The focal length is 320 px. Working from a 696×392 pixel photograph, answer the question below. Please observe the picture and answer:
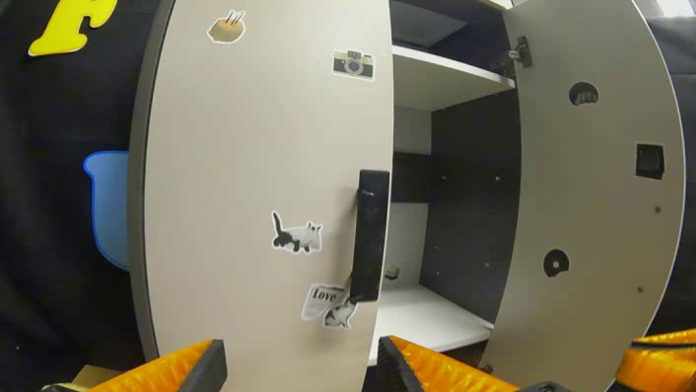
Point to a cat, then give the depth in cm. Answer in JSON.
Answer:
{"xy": [297, 233], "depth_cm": 30.5}

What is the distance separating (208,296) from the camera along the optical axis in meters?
0.281

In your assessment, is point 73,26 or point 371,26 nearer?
point 371,26

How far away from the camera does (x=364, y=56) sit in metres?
0.317

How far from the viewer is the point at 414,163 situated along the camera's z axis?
680 millimetres

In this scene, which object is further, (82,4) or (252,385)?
(82,4)

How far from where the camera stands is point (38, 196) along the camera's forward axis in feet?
1.490

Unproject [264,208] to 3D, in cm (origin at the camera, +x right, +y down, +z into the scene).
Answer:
(-7.9, 1.4, 29.3)

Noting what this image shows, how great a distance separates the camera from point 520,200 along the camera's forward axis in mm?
429

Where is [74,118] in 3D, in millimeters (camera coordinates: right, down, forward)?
(-598, -200, 486)

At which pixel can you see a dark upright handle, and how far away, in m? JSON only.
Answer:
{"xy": [370, 236], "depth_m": 0.294}

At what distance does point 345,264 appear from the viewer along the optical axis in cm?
32.5

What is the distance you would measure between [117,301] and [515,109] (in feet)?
2.994

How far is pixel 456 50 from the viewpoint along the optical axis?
0.561 meters

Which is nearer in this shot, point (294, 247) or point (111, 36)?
point (294, 247)

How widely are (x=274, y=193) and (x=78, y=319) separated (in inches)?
27.70

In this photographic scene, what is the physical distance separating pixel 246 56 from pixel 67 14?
725 mm

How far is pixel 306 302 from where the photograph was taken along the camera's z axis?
31.5 centimetres

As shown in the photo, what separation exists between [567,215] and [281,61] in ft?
1.323
